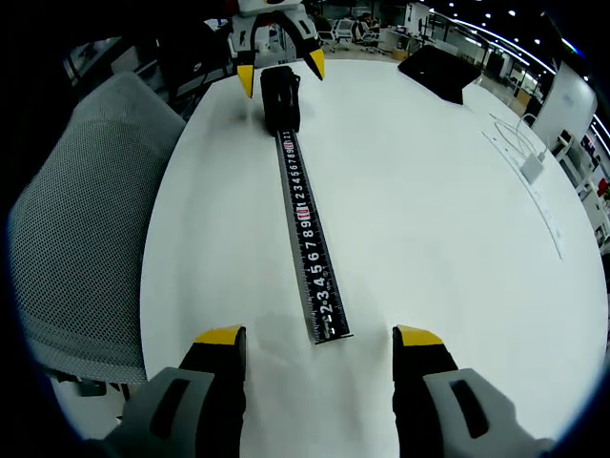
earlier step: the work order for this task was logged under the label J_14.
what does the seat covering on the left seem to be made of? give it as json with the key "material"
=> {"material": "mesh fabric"}
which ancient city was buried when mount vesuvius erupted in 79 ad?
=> pompeii was buried by that eruption, along with nearby towns like herculaneum.
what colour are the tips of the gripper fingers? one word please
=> yellow
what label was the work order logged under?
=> the work order was logged under J_14.
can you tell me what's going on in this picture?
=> a black tape measure is pulled out across a white table, with one gripper at its far end and another gripper's fingers close to the camera, in what looks like an office.
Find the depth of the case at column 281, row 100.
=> ~0.20 m
